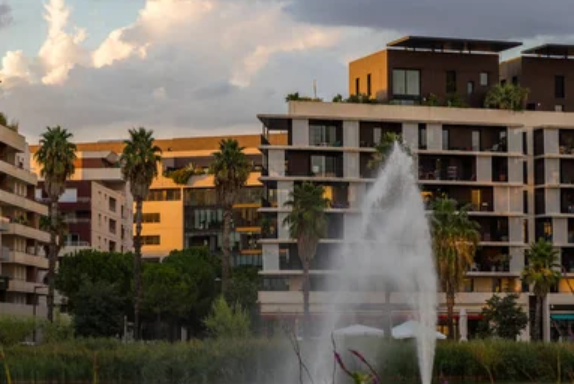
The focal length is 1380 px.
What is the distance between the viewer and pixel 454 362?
64433 millimetres

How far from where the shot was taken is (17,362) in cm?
6368

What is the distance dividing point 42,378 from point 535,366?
2312cm

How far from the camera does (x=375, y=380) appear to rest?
5.58 m

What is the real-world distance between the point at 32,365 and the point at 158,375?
608 cm

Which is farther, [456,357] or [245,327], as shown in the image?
[245,327]

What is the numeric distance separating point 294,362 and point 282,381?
754 centimetres

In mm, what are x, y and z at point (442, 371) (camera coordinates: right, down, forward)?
(7145, 8212, 63301)

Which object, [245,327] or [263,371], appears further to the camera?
[245,327]

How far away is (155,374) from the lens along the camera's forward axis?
66.2 meters

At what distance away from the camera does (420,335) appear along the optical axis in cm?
6139

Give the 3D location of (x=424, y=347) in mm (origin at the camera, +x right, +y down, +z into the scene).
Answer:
(6092, 6856, 61013)

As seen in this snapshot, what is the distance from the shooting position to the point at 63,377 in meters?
64.4

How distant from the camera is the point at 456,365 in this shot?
64.6 meters

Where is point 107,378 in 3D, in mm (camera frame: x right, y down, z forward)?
(-8808, 9138, 67464)

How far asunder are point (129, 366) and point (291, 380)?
351 inches

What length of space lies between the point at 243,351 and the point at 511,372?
13.0m

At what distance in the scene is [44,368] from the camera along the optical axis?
64.3m

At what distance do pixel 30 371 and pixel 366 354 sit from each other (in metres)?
15.9

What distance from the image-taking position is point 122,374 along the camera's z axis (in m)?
67.5
